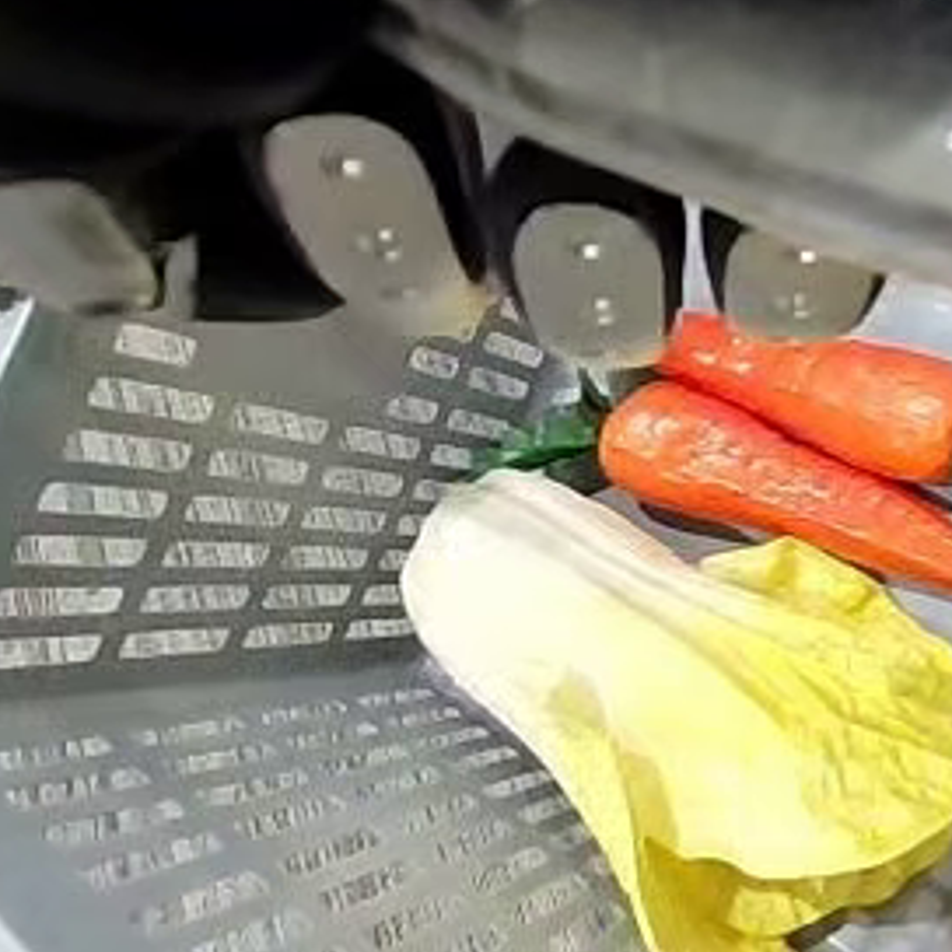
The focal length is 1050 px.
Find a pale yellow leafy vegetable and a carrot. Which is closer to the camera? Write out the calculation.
Pale yellow leafy vegetable: pixel (771, 747), depth ≈ 29.0 cm
Carrot: pixel (684, 449), depth ≈ 35.4 cm
Compare the depths: 29.0 < 35.4
Closer: pale yellow leafy vegetable
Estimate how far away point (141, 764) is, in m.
0.262
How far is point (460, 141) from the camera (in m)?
0.083
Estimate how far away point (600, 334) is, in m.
0.098
